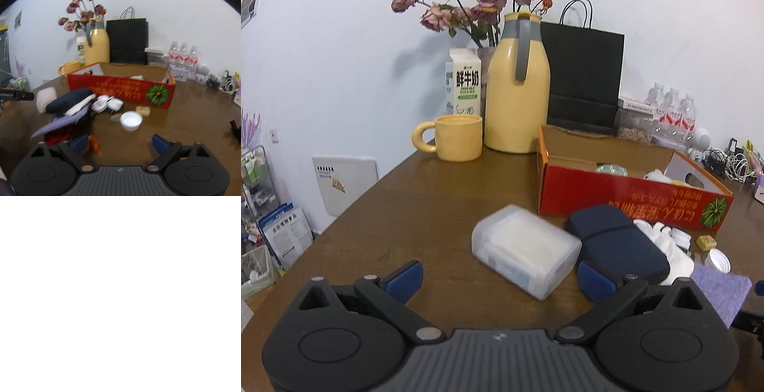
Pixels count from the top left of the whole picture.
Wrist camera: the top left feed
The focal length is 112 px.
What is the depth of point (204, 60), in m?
0.516
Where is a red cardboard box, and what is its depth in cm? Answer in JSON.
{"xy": [120, 90], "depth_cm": 29.5}
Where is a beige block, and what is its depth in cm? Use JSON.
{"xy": [143, 111], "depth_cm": 25.4}
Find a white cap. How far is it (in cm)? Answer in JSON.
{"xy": [131, 120], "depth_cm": 21.3}
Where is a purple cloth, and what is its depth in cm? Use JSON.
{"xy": [63, 123], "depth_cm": 14.1}
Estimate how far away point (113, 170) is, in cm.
5.4
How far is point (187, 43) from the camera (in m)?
0.497
